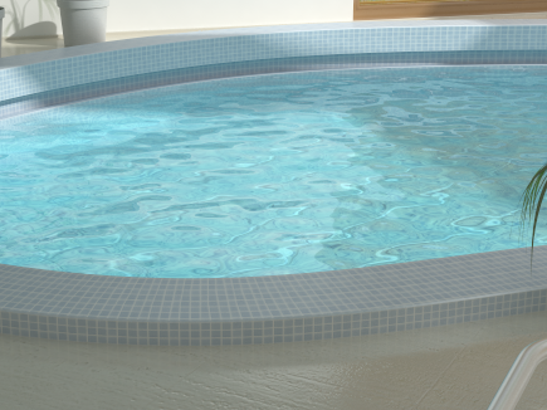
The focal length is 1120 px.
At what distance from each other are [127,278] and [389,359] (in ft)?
2.95

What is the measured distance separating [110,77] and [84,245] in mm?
3284

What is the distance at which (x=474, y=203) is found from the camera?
5573mm

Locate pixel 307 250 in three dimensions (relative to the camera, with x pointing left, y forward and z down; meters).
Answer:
(-0.15, 4.87, 0.20)

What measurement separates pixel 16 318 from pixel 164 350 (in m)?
0.46

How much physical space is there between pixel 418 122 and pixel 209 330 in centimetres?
426

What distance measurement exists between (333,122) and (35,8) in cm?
304

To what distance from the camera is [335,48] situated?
901 centimetres

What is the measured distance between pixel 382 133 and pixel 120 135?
163 cm

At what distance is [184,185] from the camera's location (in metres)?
5.83

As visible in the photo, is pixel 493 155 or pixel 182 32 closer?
pixel 493 155

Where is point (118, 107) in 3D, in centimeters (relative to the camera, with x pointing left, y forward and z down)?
(107, 767, -68)

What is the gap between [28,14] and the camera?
8.91 m

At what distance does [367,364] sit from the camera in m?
3.18

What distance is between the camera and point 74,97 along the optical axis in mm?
7892

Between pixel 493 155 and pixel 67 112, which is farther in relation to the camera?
pixel 67 112

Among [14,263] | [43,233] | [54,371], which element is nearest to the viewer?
[54,371]

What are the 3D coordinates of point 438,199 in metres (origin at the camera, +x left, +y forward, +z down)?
(-0.82, 5.63, -0.03)

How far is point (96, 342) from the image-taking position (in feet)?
10.8

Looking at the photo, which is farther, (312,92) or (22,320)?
(312,92)

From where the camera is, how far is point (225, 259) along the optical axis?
4.75 metres

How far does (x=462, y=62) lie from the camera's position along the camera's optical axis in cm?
935

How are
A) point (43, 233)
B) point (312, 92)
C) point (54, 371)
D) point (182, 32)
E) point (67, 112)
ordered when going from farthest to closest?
point (182, 32) > point (312, 92) > point (67, 112) > point (43, 233) > point (54, 371)
